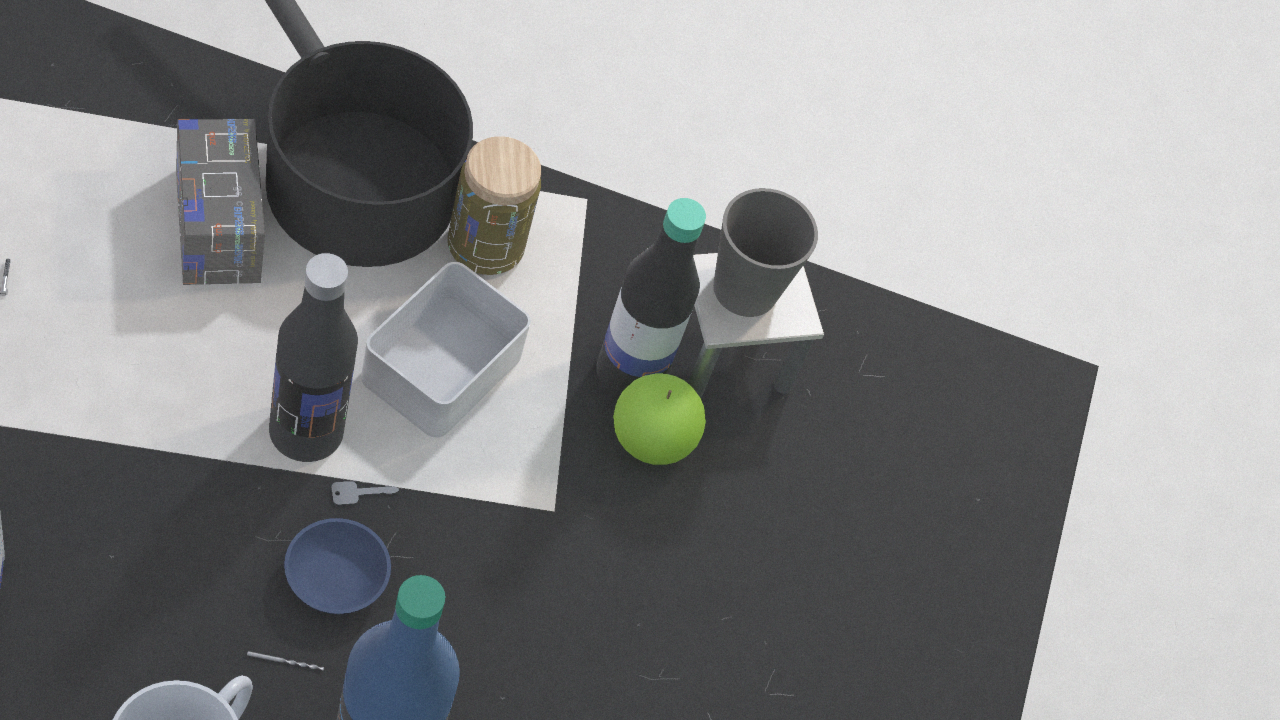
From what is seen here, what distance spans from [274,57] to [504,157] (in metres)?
1.243

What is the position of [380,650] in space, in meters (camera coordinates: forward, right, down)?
(1.505, -0.171, 0.191)

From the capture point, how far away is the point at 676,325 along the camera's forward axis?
182.1 centimetres

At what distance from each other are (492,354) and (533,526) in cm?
16.1

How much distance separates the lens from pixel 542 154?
9.952 feet

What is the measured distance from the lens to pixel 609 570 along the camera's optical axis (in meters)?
1.825

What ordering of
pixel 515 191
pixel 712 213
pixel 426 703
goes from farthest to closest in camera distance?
pixel 712 213
pixel 515 191
pixel 426 703

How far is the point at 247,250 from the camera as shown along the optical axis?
186.0cm

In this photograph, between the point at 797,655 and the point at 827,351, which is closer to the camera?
the point at 797,655

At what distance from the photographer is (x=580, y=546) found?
72.12 inches

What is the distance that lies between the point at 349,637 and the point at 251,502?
138mm

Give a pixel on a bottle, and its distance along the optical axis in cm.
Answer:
(403, 662), 149.5 cm

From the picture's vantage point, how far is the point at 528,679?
1.762 meters

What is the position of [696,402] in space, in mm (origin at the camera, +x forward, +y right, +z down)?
(1852, 46, 34)

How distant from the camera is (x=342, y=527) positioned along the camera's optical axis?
1781 millimetres

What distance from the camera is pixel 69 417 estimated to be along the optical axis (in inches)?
71.09

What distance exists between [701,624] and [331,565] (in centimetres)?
29.6

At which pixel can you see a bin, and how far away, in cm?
(444,349), 190.1 cm

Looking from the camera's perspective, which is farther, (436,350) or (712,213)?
(712,213)
